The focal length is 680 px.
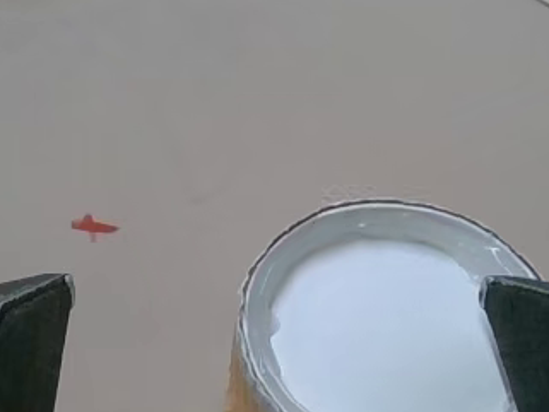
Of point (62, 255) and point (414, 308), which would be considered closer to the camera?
point (414, 308)

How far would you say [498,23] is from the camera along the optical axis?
1.042 ft

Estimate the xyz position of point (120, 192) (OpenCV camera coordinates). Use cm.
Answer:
(-5.8, -0.5, 25.1)

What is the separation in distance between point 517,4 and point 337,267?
0.814 ft

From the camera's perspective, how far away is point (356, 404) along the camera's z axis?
10.6cm

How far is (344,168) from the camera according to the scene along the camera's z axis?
0.846 ft

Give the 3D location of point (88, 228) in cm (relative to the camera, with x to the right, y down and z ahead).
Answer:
(-6.7, 0.8, 23.9)

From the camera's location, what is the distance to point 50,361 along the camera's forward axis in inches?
3.55

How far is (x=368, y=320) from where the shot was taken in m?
0.12

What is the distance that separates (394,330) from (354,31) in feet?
0.73

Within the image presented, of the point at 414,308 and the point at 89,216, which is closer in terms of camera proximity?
the point at 414,308

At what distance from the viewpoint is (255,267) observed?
122 millimetres

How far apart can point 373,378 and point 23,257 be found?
15.9cm

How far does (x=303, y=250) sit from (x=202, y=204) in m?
0.12

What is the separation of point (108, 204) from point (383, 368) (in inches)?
6.28

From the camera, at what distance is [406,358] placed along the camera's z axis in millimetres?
112

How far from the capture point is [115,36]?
0.32 metres

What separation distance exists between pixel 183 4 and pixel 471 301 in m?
0.25

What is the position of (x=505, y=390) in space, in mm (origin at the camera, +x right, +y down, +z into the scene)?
(37, 30, 108)

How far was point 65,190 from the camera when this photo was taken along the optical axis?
9.90 inches
